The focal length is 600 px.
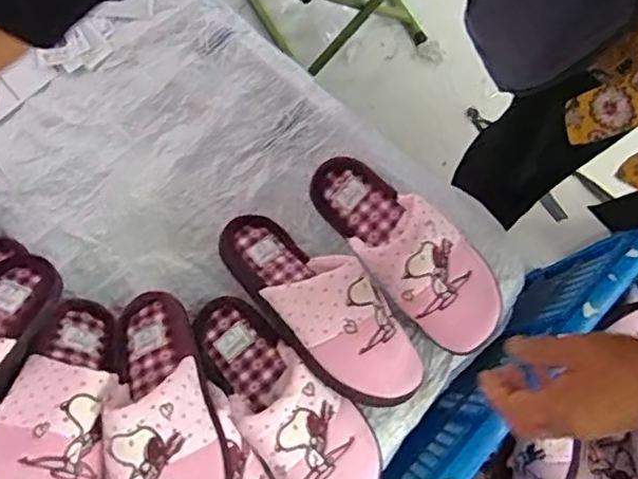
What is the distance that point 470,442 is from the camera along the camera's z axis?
63.5 centimetres

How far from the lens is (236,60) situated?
697 millimetres

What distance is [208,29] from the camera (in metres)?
0.708

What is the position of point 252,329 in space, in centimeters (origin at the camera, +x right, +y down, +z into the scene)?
(-6.7, 9.0, 61.3)

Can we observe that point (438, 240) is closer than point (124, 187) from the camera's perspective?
Yes

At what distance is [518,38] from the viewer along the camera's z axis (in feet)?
1.048

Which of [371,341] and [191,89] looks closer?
[371,341]

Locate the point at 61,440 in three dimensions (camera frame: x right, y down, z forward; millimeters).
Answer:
(-199, 155, 475)

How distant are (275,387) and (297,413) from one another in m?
0.043

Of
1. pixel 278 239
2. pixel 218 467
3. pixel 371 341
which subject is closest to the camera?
pixel 218 467

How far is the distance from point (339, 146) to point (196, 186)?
0.546ft

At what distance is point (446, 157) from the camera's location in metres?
1.236

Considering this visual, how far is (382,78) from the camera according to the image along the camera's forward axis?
4.185ft

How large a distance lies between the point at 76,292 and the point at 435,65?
3.022 feet

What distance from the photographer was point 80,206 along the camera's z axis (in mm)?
665

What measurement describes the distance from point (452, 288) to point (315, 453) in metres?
0.205

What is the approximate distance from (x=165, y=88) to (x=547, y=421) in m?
0.527

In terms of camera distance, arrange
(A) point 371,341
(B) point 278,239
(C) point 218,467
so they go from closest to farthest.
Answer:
(C) point 218,467, (A) point 371,341, (B) point 278,239

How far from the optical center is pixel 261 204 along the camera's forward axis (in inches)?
26.21

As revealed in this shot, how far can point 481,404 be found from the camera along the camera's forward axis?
0.795 metres

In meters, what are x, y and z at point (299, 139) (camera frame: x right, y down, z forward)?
(-0.022, -0.114, 0.680)

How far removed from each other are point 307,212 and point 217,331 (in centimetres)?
16.2
